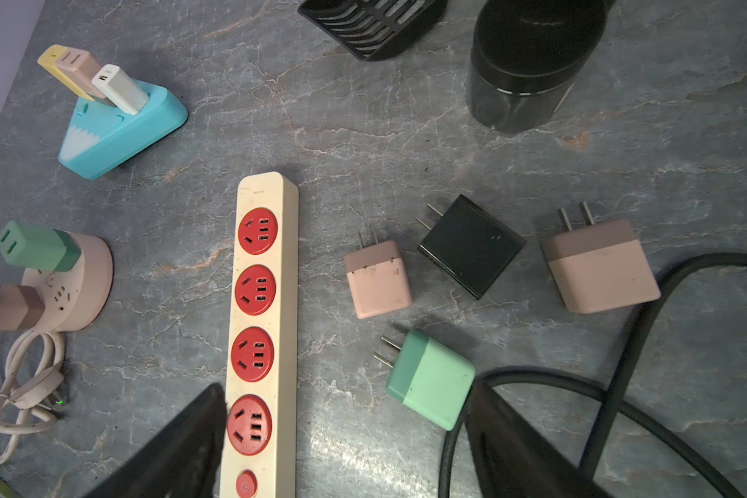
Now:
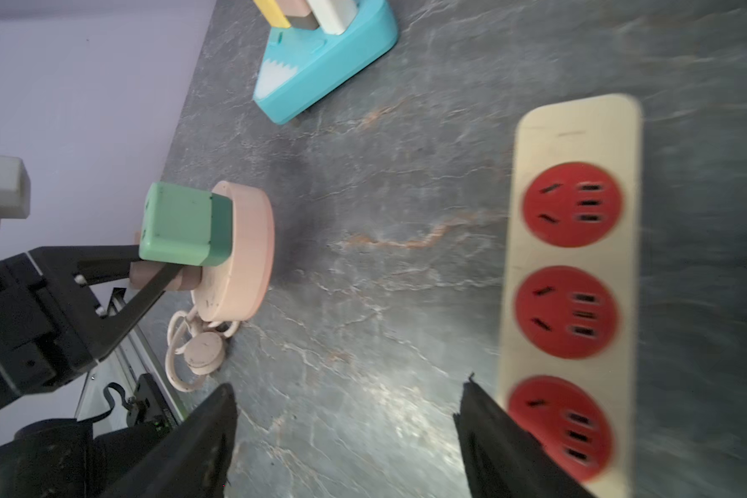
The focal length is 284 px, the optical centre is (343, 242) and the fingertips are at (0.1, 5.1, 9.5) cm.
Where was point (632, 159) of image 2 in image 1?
[281, 205]
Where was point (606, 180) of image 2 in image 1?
[271, 217]
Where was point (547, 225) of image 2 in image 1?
[248, 243]
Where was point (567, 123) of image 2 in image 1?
[257, 186]
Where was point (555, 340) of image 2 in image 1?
[251, 306]
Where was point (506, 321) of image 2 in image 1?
[232, 302]
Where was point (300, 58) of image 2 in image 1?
[102, 129]
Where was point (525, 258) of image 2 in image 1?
[240, 263]
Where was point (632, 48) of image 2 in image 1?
[300, 142]
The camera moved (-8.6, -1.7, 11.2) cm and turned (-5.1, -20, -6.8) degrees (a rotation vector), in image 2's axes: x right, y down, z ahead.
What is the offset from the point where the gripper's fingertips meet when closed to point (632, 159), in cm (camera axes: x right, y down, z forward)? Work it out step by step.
Match in image 1: (281, 205)
Lens distortion: small
Corrected for the turn = (281, 205) rotated by (5.1, 20, 6.8) degrees = (387, 178)
Disparity in x = 387 - 632 = -245 px
Pixels from centre = 387 - 343 = 44 px
Depth = (focal length × move right - pixels from centre × move ahead) / disparity = (284 × (-8.6) - 44 × 11.2) / (-245) = (-2442.4 - 492.8) / (-245) = -2935.2 / (-245) = 12.0 cm
Right of the camera ≈ 12.3 cm
Down from the camera ≈ -3.3 cm
From the fingertips = (right, down, depth) - fingertips = (12.3, -3.3, 12.0) - (0.1, 5.1, 9.5) = (12.2, -8.4, 2.5) cm
Is that point where the fingertips would close? no
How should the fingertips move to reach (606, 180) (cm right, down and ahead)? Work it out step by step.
Match in image 1: (271, 217)
Lens distortion: small
Corrected for the turn = (271, 217) rotated by (5.1, 20, 6.8) degrees = (376, 190)
Disparity in x = 376 - 606 = -230 px
Pixels from centre = 376 - 343 = 33 px
Depth = (focal length × move right - pixels from centre × move ahead) / disparity = (284 × (-8.6) - 33 × 11.2) / (-230) = (-2442.4 - 369.6) / (-230) = -2812 / (-230) = 12.2 cm
Right of the camera ≈ 11.4 cm
Down from the camera ≈ -2.5 cm
From the fingertips = (right, down, depth) - fingertips = (11.4, -2.5, 12.2) - (0.1, 5.1, 9.5) = (11.3, -7.6, 2.7) cm
Is that point where the fingertips would close? no
